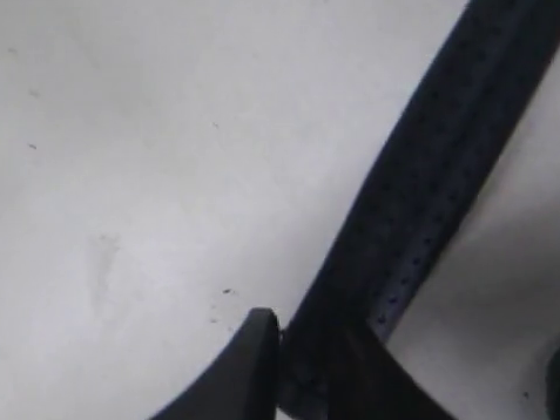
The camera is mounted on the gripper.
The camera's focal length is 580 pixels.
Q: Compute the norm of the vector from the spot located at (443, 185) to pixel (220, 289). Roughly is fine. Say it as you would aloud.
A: seven centimetres
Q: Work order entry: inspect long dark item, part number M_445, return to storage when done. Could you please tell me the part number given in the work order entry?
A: The part number given is M_445.
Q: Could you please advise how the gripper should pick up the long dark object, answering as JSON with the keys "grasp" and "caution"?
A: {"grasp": "close the fingers across its narrow width", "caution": "grip gently at first, as its material and weight are unclear"}
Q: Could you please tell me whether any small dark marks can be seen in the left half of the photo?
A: Yes, there are a few small dark marks there.
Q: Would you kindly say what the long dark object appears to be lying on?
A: The long dark object appears to be lying on a pale, whitish surface.
